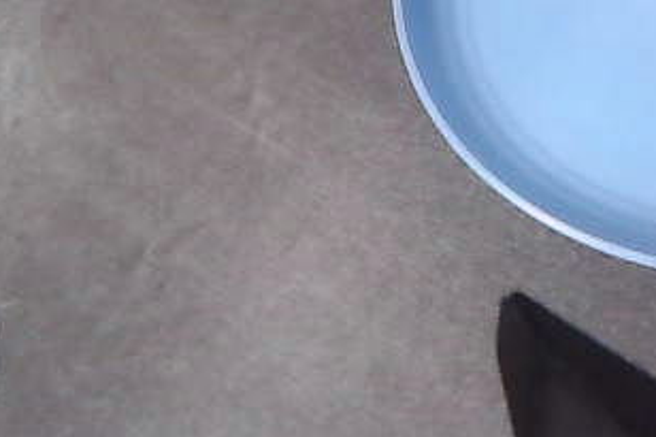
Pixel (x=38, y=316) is 0mm above the countertop.
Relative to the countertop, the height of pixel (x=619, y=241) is 16mm.
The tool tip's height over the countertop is 190mm.
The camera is 306mm above the countertop.
